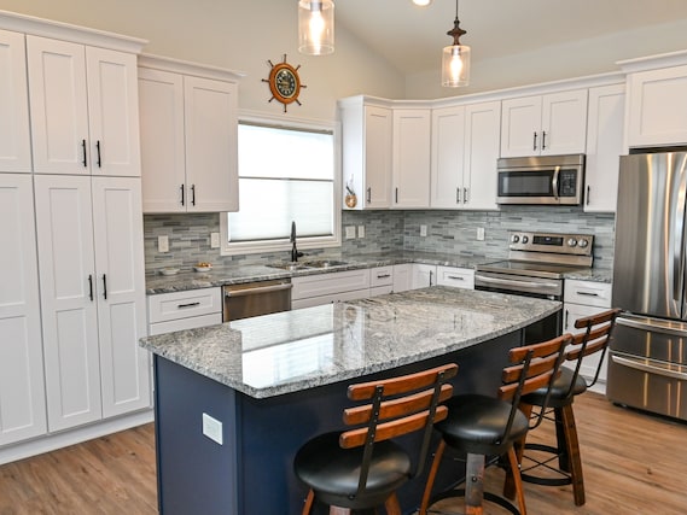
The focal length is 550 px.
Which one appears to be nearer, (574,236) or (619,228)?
(619,228)

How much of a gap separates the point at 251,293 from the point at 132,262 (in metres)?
0.88

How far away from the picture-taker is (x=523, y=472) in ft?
9.54

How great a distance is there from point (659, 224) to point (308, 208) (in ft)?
9.53

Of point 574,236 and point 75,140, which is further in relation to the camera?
point 574,236

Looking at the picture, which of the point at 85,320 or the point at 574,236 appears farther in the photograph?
the point at 574,236

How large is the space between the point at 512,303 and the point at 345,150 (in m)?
2.78

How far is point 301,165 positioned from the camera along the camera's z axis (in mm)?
5097

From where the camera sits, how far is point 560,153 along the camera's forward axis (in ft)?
14.7

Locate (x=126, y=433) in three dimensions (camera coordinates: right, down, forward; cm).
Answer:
(-139, 113, 352)

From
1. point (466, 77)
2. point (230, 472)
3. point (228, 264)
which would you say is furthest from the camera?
point (228, 264)

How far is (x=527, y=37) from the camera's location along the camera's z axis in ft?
15.8

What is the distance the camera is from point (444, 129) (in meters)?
5.25

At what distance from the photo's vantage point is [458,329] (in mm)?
2383

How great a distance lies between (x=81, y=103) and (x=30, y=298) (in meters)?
1.16

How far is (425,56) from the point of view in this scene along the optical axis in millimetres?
5517

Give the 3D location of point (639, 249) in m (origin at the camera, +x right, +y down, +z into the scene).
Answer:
(2.01, -0.06, 3.71)

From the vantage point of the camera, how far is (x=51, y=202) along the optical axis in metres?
3.13

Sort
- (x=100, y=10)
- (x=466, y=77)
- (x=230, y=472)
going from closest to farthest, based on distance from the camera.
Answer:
1. (x=230, y=472)
2. (x=466, y=77)
3. (x=100, y=10)

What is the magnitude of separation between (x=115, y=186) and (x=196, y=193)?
69cm

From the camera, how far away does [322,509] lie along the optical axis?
2089 millimetres

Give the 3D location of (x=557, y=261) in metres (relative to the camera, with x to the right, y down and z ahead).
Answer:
(1.88, 0.03, 4.82)

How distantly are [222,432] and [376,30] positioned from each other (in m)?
4.41
